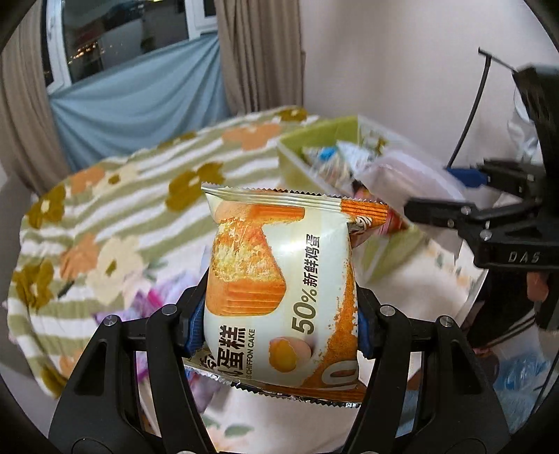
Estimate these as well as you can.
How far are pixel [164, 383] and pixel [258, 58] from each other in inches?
65.8
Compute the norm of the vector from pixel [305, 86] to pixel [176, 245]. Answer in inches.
57.9
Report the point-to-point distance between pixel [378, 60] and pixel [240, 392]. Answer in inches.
55.1
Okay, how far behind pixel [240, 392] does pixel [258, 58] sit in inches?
38.8
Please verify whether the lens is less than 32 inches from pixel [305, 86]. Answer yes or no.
no
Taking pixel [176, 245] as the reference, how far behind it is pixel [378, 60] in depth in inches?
6.8
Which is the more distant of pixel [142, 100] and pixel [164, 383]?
pixel [142, 100]
